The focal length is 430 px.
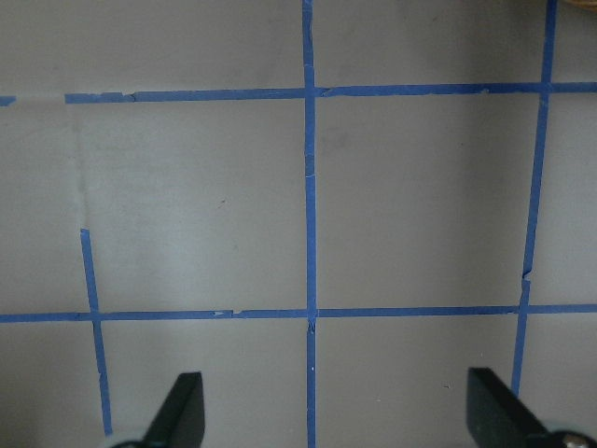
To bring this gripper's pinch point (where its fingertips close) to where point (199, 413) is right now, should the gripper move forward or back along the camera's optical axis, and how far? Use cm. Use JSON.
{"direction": "back", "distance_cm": 2.0}

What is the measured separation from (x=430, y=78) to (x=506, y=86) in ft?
0.254

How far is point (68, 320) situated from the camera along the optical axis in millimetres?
494

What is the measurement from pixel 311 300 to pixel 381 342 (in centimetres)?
9.6

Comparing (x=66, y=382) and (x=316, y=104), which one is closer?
(x=316, y=104)

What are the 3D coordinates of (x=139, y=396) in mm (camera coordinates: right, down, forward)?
(-191, 205, 515)

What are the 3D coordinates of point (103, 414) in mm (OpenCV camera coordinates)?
(-238, 230, 521)

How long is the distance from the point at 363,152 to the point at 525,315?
262mm

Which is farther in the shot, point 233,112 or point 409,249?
point 409,249

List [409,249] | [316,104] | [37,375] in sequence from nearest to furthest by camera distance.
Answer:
[316,104] → [409,249] → [37,375]

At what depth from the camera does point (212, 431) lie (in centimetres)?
52.5

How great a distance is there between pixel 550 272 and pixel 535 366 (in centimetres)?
11.5

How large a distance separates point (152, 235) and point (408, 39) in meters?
0.332

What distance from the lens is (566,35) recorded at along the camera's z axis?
0.423 m

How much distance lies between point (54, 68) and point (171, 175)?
0.507ft

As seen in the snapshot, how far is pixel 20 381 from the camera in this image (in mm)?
512

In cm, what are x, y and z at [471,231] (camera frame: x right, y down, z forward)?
(18.4, 0.7, 46.7)

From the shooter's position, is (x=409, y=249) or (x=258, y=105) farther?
(x=409, y=249)

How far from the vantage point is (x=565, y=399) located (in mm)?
512

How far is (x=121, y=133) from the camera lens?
44.7cm

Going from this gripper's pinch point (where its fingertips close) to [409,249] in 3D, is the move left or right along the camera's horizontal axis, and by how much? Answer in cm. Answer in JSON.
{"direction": "right", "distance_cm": 10.7}

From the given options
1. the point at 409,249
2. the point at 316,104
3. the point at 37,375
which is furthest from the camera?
the point at 37,375

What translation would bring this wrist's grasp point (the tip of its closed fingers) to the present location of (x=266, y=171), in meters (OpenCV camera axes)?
(-0.048, -0.113, 0.295)

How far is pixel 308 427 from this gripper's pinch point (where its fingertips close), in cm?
40.8

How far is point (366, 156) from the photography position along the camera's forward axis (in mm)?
451

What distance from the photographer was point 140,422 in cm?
52.3

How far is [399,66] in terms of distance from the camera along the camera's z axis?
431 mm
